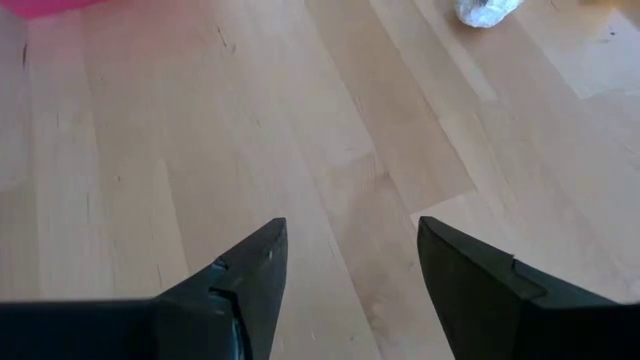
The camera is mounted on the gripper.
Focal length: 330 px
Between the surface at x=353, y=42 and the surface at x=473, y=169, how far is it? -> From the surface at x=473, y=169 to the surface at x=353, y=42 it is 130 mm.
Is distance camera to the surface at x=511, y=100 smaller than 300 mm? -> yes
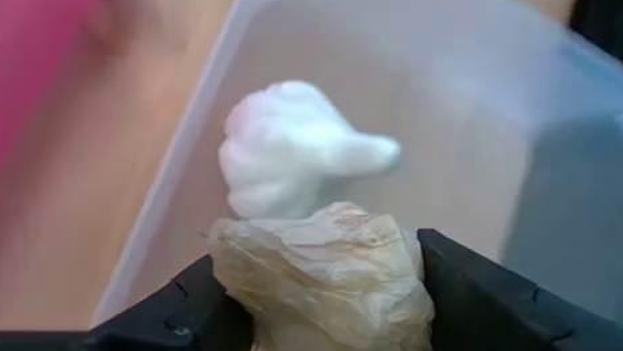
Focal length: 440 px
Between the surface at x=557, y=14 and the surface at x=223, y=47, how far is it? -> From the surface at x=223, y=47 to the surface at x=557, y=14 it is 196 mm.
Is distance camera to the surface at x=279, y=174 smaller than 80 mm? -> no
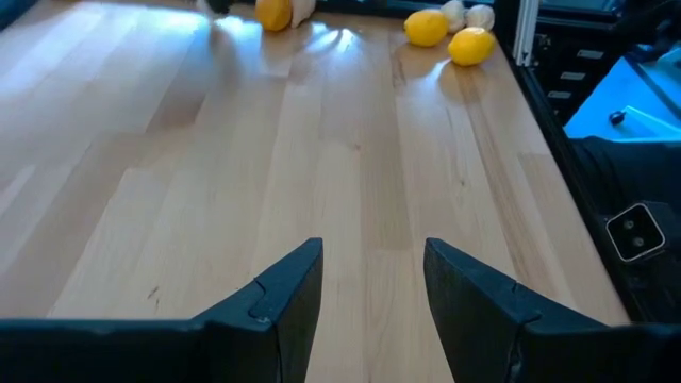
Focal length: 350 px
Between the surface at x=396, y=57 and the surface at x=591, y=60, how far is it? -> From the surface at x=591, y=60 to the surface at x=396, y=57 it is 394 mm.
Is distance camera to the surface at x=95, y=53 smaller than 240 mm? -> no
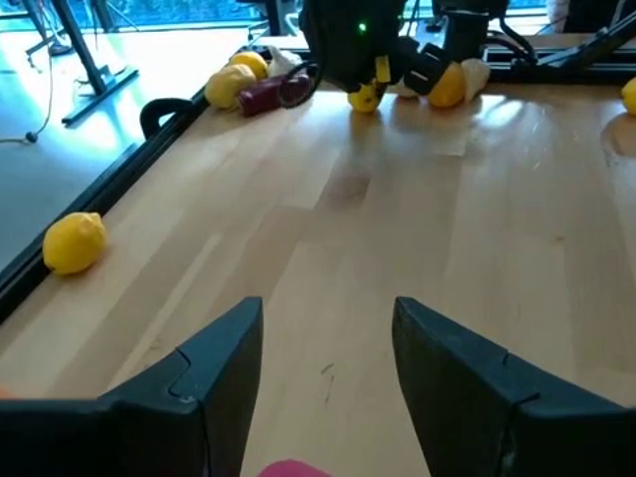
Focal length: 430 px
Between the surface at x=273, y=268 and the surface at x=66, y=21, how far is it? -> From the surface at x=66, y=21 to the surface at x=273, y=268 it is 2790 mm.
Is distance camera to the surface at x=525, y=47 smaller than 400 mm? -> no
